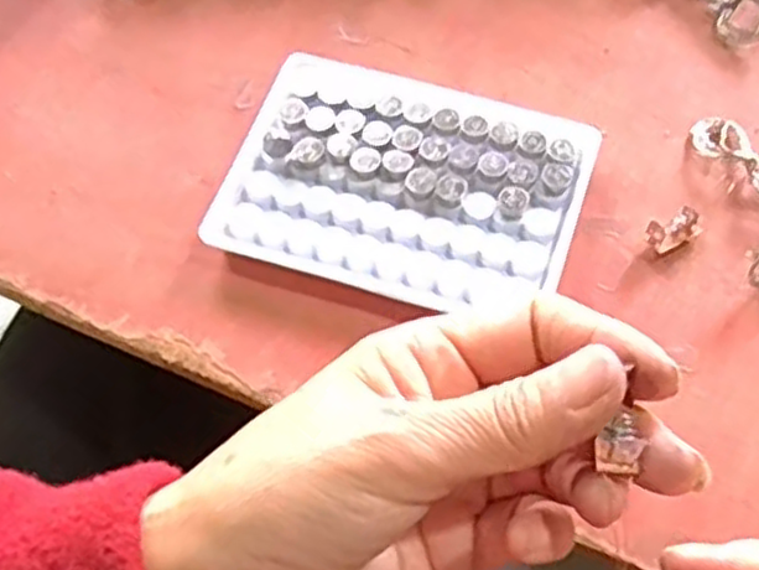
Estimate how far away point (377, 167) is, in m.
0.32
